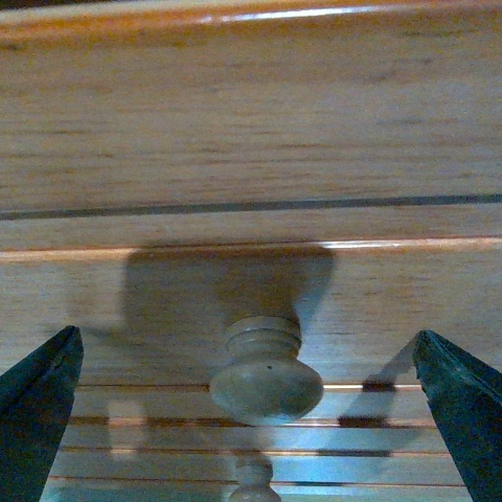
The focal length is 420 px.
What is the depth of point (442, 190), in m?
0.064
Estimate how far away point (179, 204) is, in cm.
6.8
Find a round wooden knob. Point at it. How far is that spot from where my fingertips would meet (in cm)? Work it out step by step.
Where the fingertips would meet: pixel (246, 344), depth ≈ 10.2 cm
Round wooden knob: pixel (267, 387), depth ≈ 8.3 cm
Ahead = object depth - fingertip depth = 8.3 - 10.2 = -1.9 cm
Right of the fingertips ≈ 0.2 cm
Down from the fingertips ≈ 0.5 cm
Distance = sqrt(ahead^2 + right^2 + down^2) = sqrt((-1.9)^2 + 0.2^2 + 0.5^2) = 2.0 cm
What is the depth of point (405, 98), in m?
0.054
